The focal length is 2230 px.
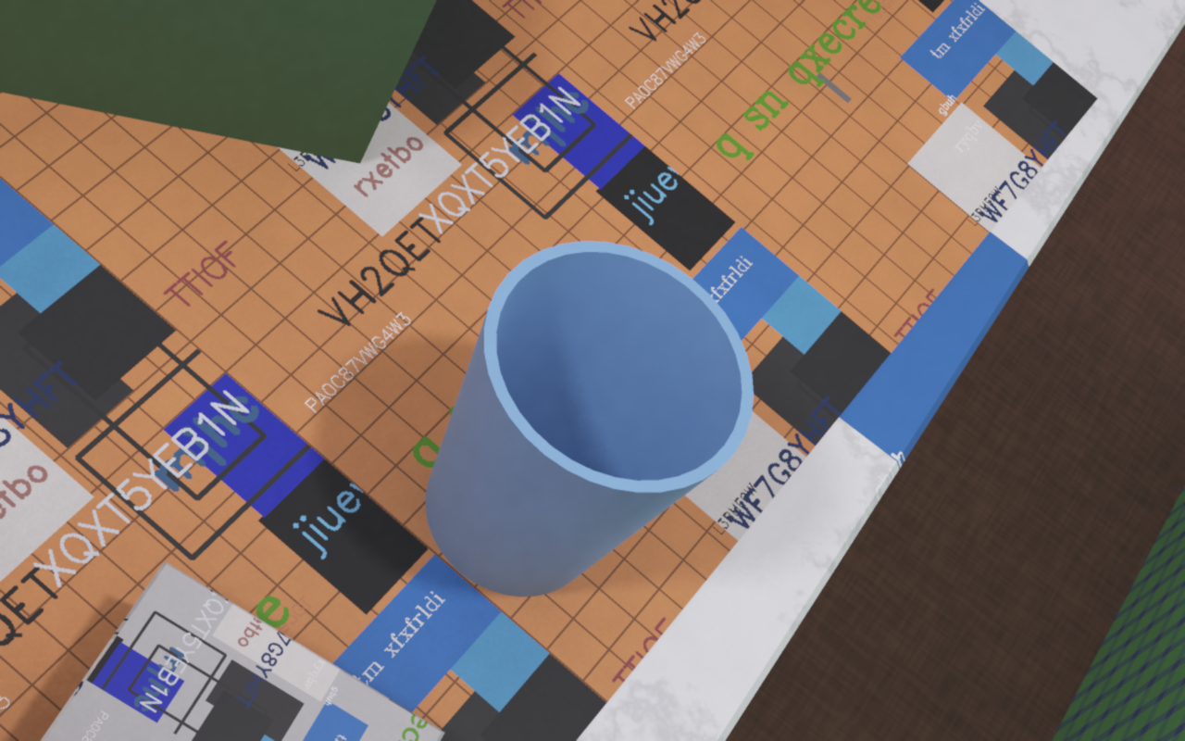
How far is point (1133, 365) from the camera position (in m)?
1.936

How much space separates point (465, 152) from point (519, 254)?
3.5 cm

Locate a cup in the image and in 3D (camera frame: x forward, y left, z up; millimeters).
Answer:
(594,396), at (571, -1, -7)

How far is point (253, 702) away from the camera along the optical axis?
0.500 metres

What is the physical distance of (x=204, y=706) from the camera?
0.495 meters

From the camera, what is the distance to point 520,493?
51.7 centimetres

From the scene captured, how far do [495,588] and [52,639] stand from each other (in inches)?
4.38

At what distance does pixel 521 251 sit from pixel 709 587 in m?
0.109

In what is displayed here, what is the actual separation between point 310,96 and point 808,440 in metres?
0.168

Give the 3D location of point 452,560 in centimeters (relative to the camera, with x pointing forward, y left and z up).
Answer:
(56.5, 3.6, -4.8)

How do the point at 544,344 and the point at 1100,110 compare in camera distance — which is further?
the point at 1100,110

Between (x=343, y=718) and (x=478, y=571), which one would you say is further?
(x=478, y=571)

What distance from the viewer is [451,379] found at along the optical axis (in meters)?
0.595

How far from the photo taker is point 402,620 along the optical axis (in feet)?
1.819

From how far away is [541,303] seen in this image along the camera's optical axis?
21.28 inches

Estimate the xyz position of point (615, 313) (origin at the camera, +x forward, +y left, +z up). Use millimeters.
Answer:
(549, -6, 14)

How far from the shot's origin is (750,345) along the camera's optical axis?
0.637 m

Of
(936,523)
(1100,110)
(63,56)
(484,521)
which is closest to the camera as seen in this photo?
(484,521)
